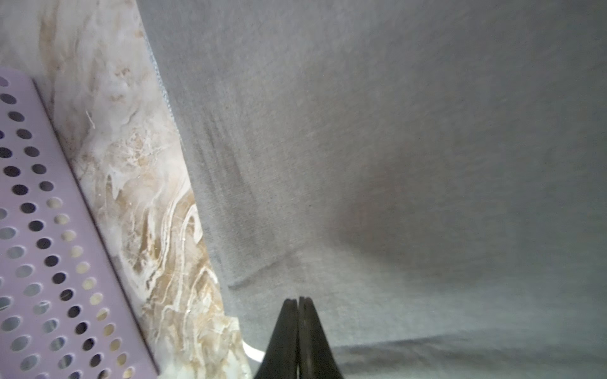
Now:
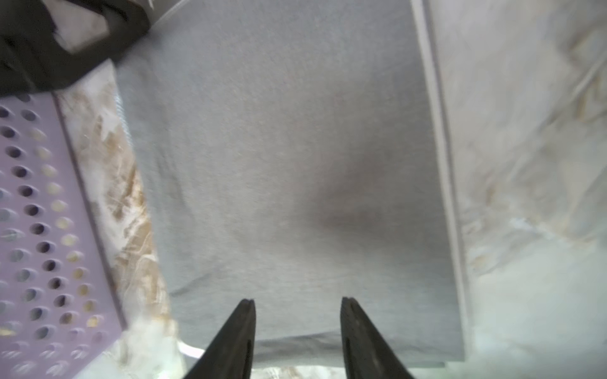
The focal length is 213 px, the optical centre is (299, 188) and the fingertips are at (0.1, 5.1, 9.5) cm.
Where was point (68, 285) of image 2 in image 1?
[101, 344]
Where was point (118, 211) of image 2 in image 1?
[138, 265]
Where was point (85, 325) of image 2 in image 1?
[122, 377]
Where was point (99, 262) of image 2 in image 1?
[128, 312]
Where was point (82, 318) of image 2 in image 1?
[118, 373]
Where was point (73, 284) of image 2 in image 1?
[105, 342]
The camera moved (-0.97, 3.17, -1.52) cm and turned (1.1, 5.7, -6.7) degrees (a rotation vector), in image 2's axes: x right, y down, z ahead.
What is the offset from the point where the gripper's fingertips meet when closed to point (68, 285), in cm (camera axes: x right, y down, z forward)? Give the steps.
In image 1: (101, 344)
Lens distortion: small, but non-square pixels can throw off triangulation
Estimated depth ≈ 17.9 cm
Right of the camera ≈ -19.5 cm
Down from the camera ≈ 7.6 cm
From the fingertips = (right, down, depth) - fingertips = (-19.5, 7.6, 17.9) - (0.1, 5.1, 9.5) = (-19.6, 2.5, 8.4) cm
Between the fingers? no
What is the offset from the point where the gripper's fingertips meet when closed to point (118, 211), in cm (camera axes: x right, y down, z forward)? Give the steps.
In image 1: (138, 265)
Lens distortion: small, but non-square pixels can throw off triangulation
Estimated depth ≈ 20.1 cm
Right of the camera ≈ -17.1 cm
Down from the camera ≈ 2.0 cm
From the fingertips = (right, down, depth) - fingertips = (-17.1, 2.0, 20.1) - (0.1, 5.1, 9.5) = (-17.2, -3.1, 10.6) cm
Between the fingers? no
